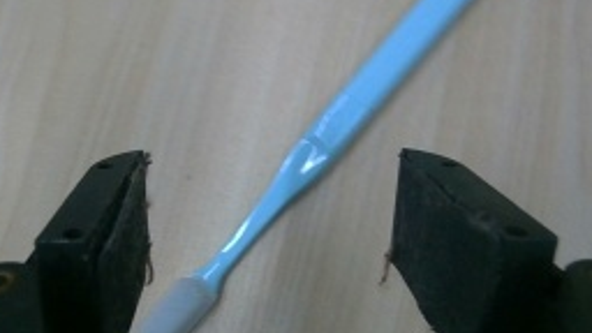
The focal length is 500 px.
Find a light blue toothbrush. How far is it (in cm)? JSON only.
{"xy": [345, 121], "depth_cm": 16.2}
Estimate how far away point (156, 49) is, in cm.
18.8
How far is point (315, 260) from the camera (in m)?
0.156
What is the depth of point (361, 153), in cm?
15.9
